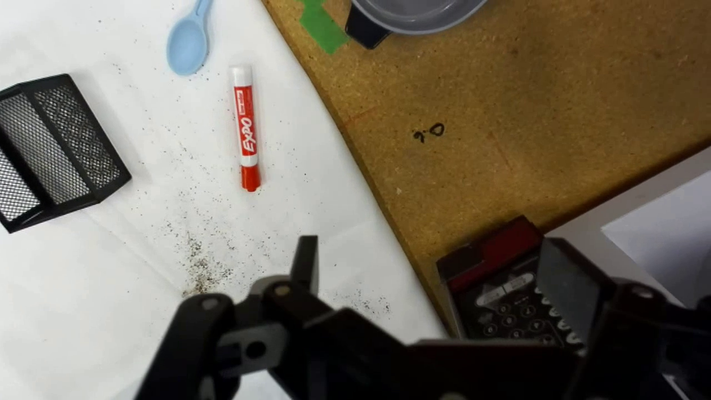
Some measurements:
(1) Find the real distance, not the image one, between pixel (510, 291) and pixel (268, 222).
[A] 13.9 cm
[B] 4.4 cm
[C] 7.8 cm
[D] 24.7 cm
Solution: [D]
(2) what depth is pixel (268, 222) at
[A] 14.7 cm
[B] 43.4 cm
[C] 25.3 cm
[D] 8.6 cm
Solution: [B]
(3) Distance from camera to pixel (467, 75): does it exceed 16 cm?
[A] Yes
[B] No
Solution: [A]
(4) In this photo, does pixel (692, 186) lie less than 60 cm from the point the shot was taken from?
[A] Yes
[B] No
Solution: [A]
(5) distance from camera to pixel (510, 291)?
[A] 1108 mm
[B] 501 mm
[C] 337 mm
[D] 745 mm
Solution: [C]
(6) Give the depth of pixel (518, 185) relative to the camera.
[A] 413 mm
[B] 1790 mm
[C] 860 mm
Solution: [A]
